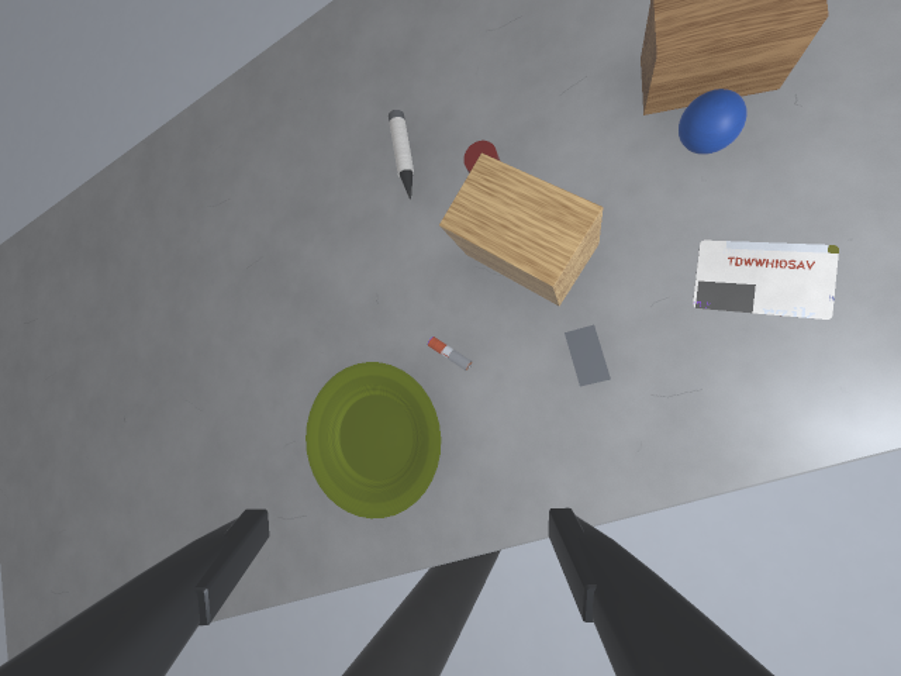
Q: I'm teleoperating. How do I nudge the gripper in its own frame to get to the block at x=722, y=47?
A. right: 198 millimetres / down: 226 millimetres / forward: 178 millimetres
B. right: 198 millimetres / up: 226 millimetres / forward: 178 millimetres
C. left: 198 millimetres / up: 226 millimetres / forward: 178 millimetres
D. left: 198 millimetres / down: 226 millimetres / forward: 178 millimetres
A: B
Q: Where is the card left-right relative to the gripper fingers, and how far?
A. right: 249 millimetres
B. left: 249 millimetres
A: A
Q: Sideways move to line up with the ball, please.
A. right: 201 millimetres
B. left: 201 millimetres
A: A
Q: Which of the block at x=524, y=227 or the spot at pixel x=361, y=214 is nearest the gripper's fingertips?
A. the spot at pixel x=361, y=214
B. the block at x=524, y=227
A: B
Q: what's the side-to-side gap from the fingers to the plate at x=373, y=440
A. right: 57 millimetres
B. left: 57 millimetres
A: B
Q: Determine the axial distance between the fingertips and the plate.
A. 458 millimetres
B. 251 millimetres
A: B
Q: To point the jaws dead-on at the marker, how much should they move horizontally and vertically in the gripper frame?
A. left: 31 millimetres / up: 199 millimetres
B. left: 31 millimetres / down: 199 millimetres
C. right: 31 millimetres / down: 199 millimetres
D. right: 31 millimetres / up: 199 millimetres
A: A
